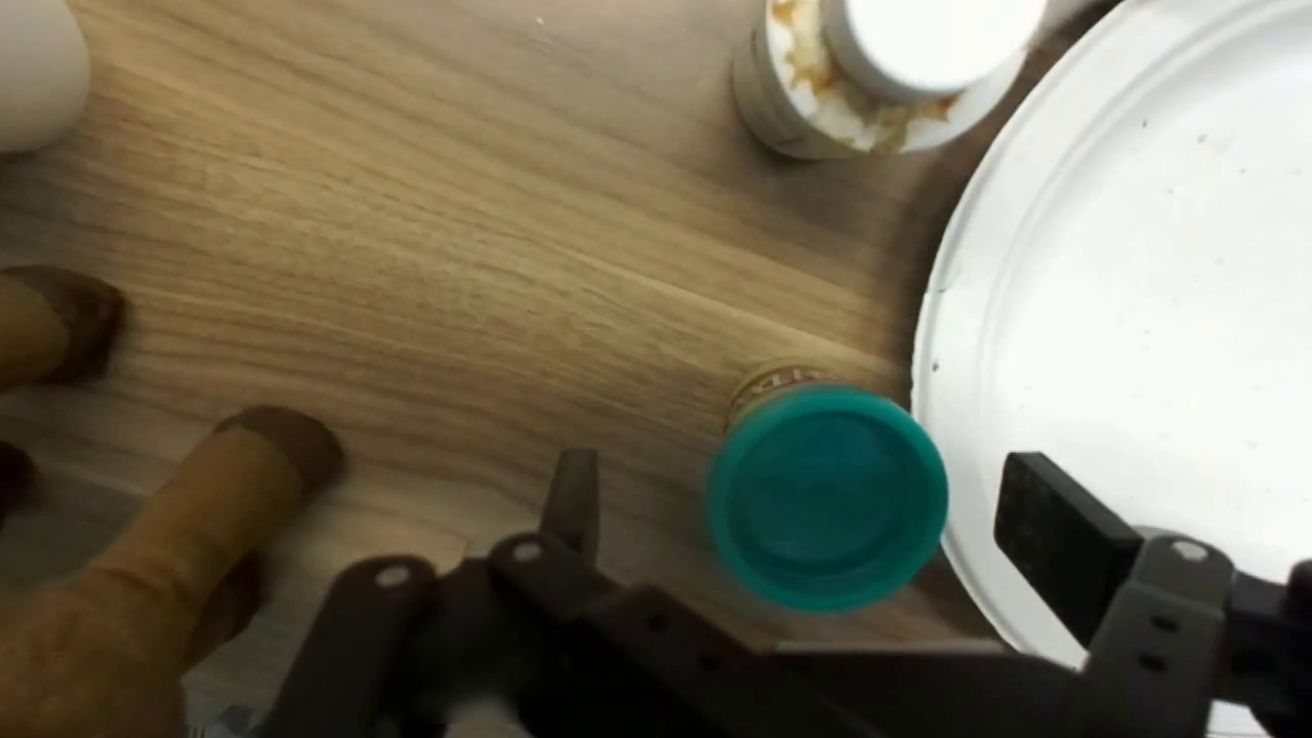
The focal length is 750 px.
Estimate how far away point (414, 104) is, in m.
0.19
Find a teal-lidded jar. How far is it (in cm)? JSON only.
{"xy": [827, 497], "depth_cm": 17.2}
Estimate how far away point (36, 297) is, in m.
0.18
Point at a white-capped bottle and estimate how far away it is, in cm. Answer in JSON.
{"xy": [887, 87], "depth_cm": 10.4}
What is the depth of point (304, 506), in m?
0.22
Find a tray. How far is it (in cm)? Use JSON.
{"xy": [1158, 306], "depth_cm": 20.1}
